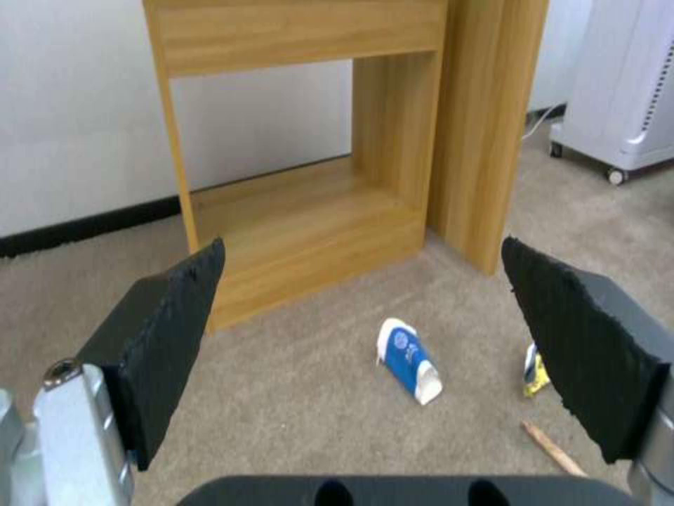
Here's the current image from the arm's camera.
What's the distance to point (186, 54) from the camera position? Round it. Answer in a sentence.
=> The depth is 21 inches.
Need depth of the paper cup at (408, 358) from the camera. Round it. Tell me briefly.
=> Somewhere near 23 inches.
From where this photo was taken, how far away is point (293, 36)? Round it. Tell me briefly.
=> About 23 inches.
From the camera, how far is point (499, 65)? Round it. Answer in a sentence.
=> It's about 27 inches away.
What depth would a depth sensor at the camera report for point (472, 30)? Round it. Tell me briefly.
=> Around 29 inches.
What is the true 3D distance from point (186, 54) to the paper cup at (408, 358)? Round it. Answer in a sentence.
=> They're about 20 inches apart.
